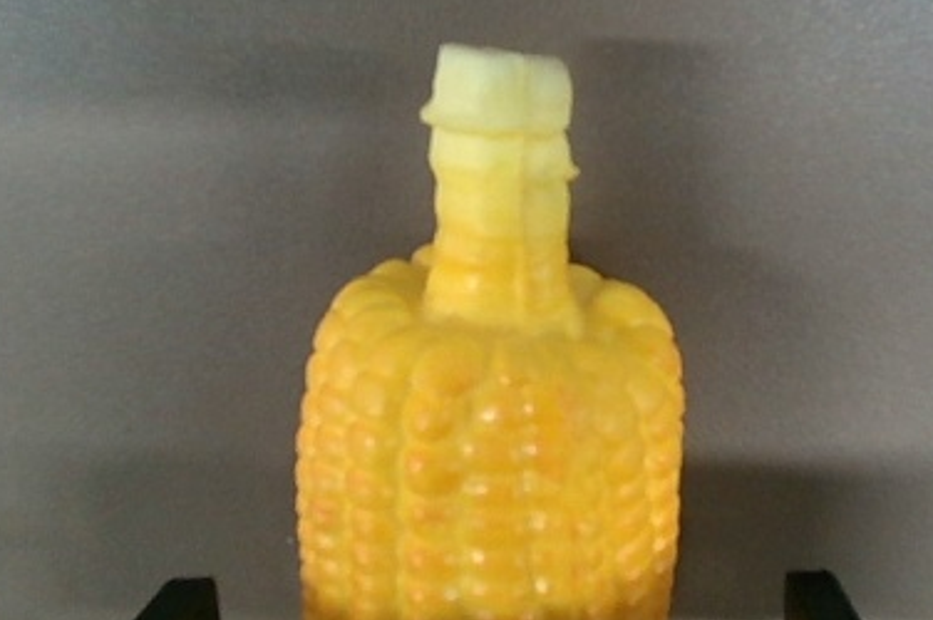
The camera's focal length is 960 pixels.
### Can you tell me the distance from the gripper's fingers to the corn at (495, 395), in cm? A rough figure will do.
7 cm

